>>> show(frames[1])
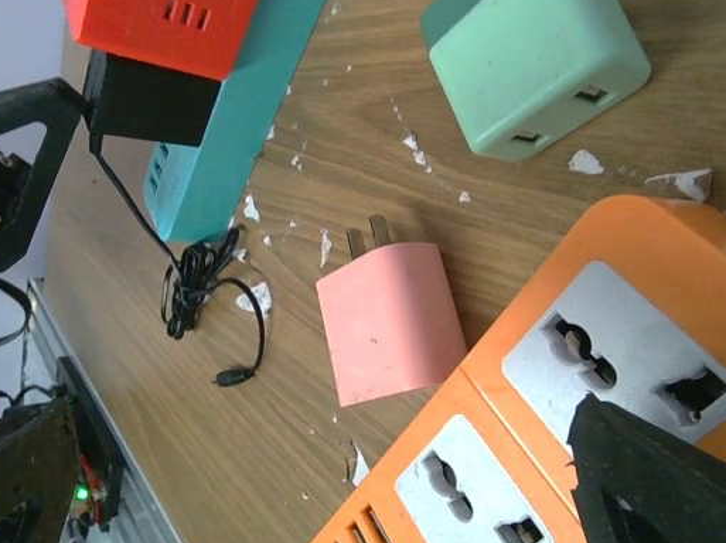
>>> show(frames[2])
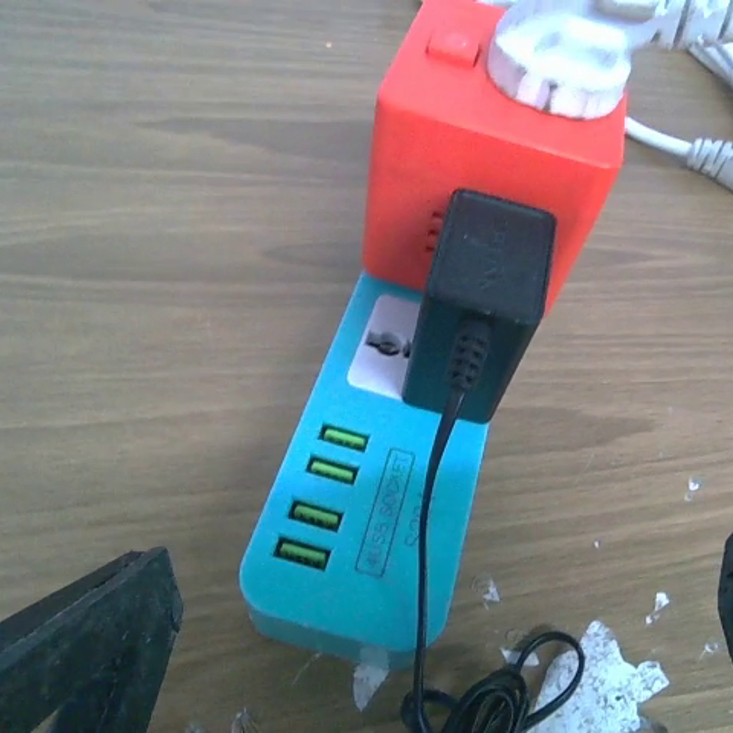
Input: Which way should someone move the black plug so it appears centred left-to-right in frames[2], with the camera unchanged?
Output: left
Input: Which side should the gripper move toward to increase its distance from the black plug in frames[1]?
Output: right
